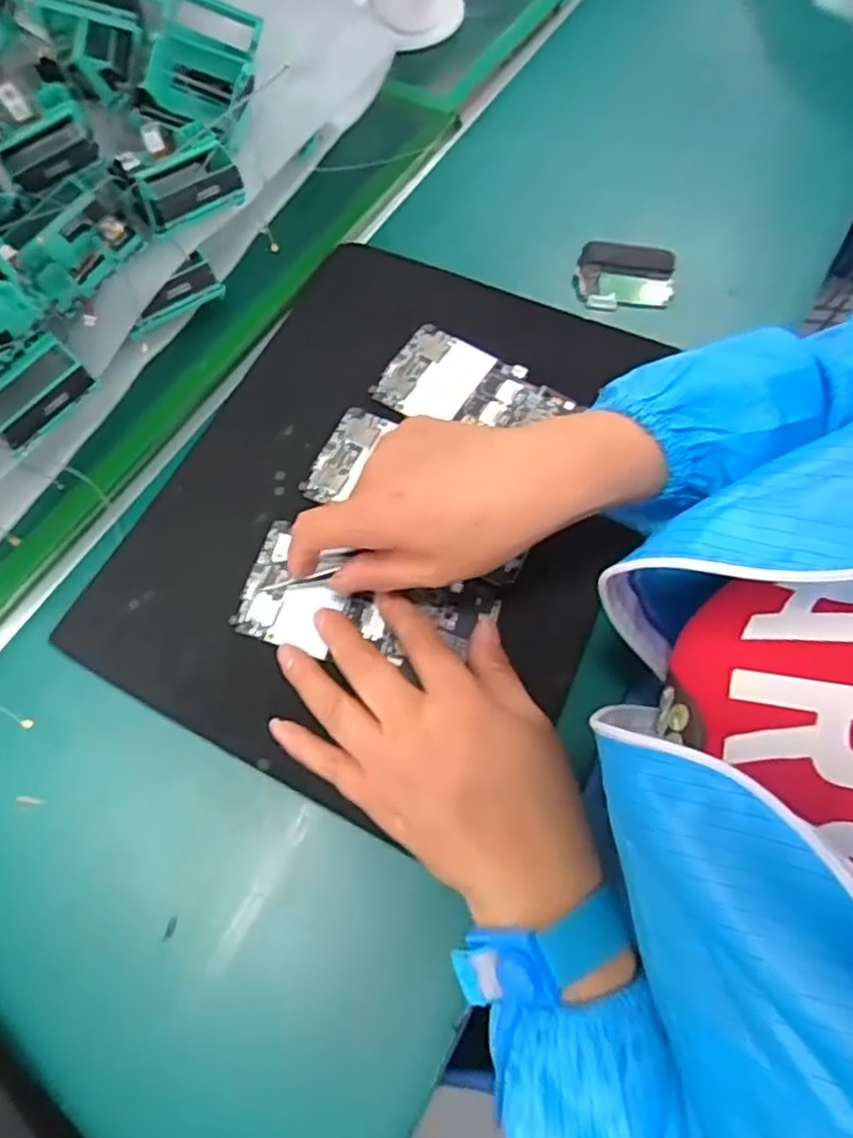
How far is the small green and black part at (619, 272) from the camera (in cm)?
51.0
